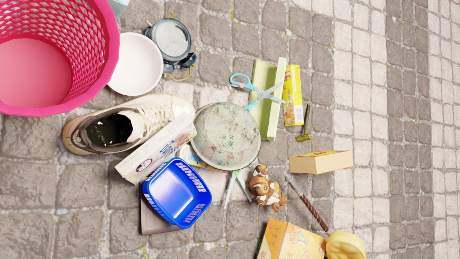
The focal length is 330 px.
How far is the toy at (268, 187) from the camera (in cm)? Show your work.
Opposite edges: (253, 171), (280, 209)
True span across the view ≈ 10.4 cm
Span in the image = sqrt((280 - 253)^2 + (209 - 171)^2) = 47 px
Distance from the camera = focal length * true span / span in the image = 330 * 10.4 / 47 = 73.0 cm
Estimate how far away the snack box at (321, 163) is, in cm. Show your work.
Opposite edges: (289, 167), (352, 156)
True span across the view ≈ 15.7 cm
Span in the image = sqrt((352 - 289)^2 + (167 - 156)^2) = 64 px
Distance from the camera = focal length * true span / span in the image = 330 * 15.7 / 64 = 81.0 cm
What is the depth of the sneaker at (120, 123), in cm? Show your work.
Opposite edges: (64, 145), (192, 104)
True span across the view ≈ 23.5 cm
Span in the image = sqrt((192 - 64)^2 + (145 - 104)^2) = 134 px
Distance from the camera = focal length * true span / span in the image = 330 * 23.5 / 134 = 57.9 cm
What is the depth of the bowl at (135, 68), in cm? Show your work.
Opposite edges: (143, 35), (127, 95)
True span across the view ≈ 11.5 cm
Span in the image = sqrt((143 - 127)^2 + (95 - 35)^2) = 62 px
Distance from the camera = focal length * true span / span in the image = 330 * 11.5 / 62 = 61.2 cm
